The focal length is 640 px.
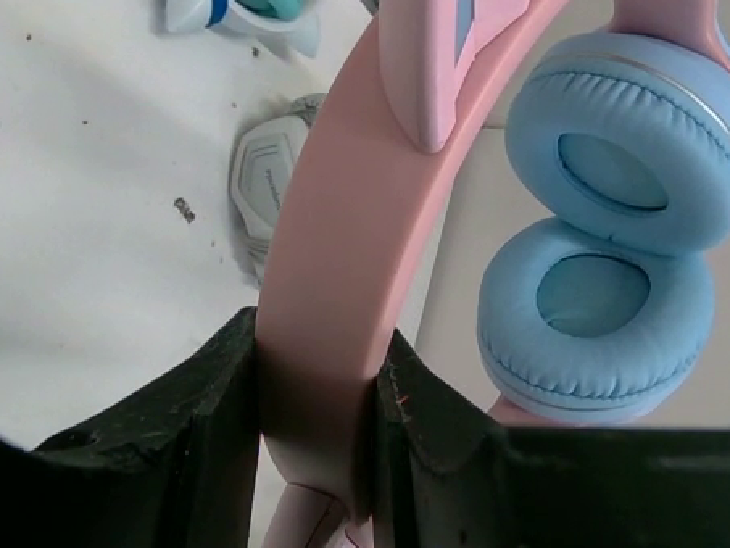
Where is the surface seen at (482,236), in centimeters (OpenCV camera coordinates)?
(18.9, -6.2, 103.0)

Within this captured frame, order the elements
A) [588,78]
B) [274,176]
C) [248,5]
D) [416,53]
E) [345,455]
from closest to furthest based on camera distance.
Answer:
[416,53], [345,455], [588,78], [248,5], [274,176]

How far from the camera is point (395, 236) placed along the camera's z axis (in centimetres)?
10.6

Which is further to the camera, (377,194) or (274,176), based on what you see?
(274,176)

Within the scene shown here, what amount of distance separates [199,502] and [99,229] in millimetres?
434

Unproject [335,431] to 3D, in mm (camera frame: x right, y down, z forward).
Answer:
(-5, 29, 119)

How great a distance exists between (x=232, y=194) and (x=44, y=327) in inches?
8.09

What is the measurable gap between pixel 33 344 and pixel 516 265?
1.174ft

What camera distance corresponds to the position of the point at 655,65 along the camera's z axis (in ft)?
0.596

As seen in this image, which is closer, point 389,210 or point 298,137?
point 389,210

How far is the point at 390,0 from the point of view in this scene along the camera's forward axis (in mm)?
96

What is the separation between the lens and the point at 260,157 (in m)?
0.557

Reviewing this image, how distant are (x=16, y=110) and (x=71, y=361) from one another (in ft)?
0.613

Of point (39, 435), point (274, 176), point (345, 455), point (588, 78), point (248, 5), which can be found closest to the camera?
point (345, 455)

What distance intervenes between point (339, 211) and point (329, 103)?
0.019 metres

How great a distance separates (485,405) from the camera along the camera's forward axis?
959mm

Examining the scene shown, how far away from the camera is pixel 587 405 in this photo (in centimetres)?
22.3

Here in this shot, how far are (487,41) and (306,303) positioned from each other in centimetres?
5.6

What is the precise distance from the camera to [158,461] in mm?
65

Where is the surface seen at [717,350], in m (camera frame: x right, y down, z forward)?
(0.459, 0.099, 0.838)

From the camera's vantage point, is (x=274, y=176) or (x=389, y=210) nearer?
(x=389, y=210)

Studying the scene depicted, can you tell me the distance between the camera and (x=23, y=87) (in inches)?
15.80

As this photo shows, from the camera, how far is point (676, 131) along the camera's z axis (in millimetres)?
182
